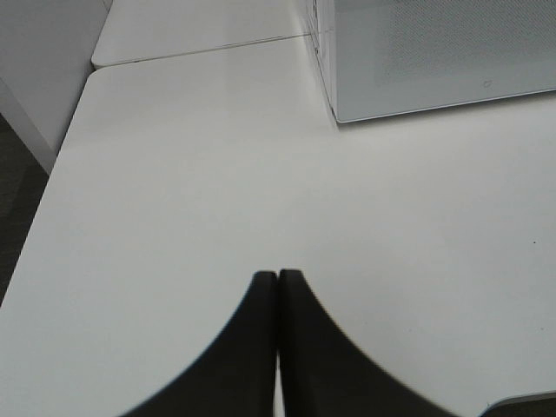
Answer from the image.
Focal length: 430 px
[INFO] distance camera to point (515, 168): 452 millimeters
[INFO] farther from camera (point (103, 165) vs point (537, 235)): point (103, 165)
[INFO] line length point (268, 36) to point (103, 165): 334 millimeters
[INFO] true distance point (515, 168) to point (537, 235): 84 millimeters
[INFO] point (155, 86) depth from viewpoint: 641 millimeters
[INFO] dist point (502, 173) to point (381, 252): 162 millimeters
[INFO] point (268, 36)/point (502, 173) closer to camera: point (502, 173)
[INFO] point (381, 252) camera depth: 407 millimeters
